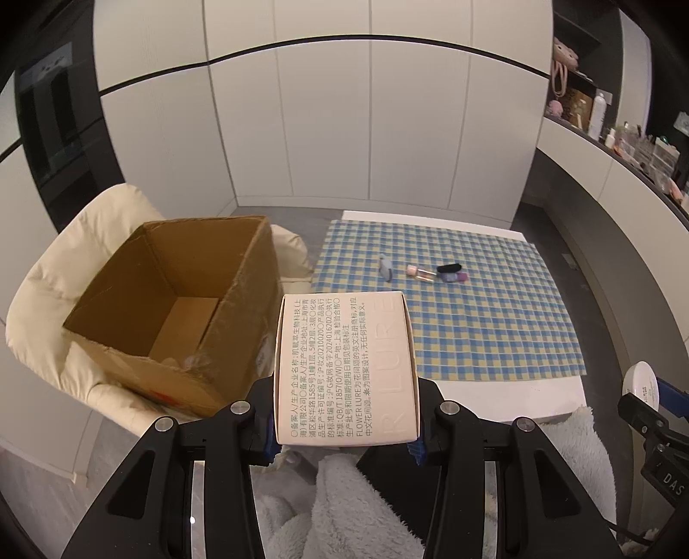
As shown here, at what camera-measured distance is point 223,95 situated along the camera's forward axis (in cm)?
108.6

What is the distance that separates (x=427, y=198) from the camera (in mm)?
1411

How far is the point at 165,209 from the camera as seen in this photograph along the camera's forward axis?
40.44 inches

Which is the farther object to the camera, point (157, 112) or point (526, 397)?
point (157, 112)

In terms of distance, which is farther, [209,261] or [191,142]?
[191,142]

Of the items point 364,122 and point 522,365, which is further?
point 364,122

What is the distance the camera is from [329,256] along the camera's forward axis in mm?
592

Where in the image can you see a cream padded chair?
(56, 293)

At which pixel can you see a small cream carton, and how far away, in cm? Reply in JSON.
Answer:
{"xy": [346, 369], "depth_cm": 7.7}

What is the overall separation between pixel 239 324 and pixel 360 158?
1.276 m

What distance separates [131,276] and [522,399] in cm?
75.8

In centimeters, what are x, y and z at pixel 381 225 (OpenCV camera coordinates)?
(9.9, -17.4, 67.1)

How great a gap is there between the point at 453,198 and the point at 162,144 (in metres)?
1.565

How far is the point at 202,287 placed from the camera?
533 mm

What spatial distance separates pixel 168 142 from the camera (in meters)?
0.908

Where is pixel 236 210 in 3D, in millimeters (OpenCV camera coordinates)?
(-731, -562, 1655)

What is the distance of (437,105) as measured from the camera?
997 millimetres

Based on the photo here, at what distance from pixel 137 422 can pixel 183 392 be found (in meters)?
0.115

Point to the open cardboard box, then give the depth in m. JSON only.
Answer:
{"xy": [172, 310], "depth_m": 0.537}

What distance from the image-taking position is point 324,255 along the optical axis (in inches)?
23.43
